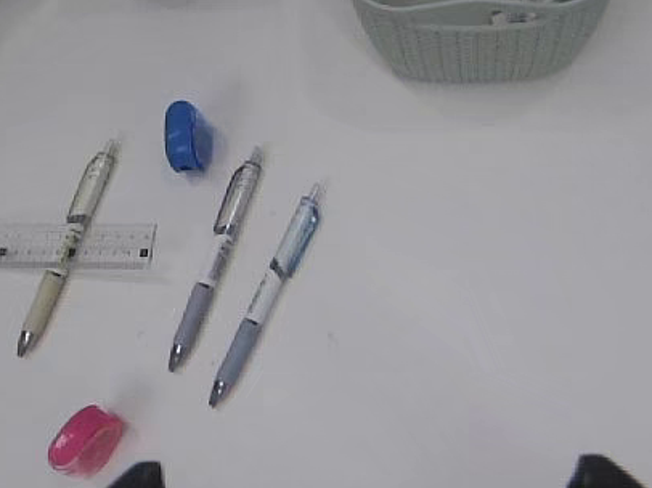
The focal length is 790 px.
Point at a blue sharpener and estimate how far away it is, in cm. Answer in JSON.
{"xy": [187, 137], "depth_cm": 47.8}
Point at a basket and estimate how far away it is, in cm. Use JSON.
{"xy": [479, 28], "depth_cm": 41.9}
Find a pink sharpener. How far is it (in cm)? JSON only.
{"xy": [87, 440], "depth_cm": 44.2}
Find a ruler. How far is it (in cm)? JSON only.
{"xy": [42, 246], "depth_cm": 50.2}
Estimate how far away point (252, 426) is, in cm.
46.2
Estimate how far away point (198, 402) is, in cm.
47.0
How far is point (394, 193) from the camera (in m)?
0.486
